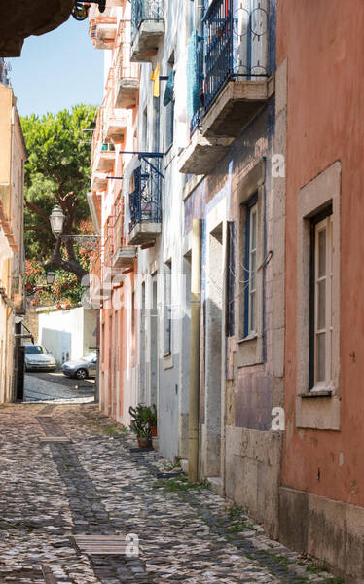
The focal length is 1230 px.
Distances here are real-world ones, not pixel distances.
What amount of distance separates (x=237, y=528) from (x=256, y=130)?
4.08m

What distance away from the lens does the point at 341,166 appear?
355 inches

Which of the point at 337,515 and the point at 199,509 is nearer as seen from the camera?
the point at 337,515

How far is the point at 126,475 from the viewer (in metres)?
16.6

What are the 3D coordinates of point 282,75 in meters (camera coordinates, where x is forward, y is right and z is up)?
(11.26, 0.91, 1.96)

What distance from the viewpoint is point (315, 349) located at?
10.2m

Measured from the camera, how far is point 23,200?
49992mm

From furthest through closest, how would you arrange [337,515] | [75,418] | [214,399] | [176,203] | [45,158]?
1. [45,158]
2. [75,418]
3. [176,203]
4. [214,399]
5. [337,515]

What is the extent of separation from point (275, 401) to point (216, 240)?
4591 mm

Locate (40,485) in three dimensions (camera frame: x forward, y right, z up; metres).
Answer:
(14.89, -1.73, -2.37)

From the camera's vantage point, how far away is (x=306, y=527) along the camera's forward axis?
9.66m

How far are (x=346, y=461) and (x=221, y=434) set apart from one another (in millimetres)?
6303

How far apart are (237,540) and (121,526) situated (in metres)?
1.42

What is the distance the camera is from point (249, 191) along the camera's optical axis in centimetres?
1303

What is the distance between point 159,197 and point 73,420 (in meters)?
8.25

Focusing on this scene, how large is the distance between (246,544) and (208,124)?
491 cm

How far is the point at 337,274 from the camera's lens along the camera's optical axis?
9.16m

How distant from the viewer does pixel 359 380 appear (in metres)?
8.35

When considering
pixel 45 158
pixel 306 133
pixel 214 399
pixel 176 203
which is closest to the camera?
pixel 306 133

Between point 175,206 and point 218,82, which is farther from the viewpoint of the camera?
point 175,206

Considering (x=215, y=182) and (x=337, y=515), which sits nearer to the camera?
(x=337, y=515)

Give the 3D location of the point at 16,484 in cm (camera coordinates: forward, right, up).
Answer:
(1487, -203, -236)

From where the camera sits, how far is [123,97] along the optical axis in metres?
27.5
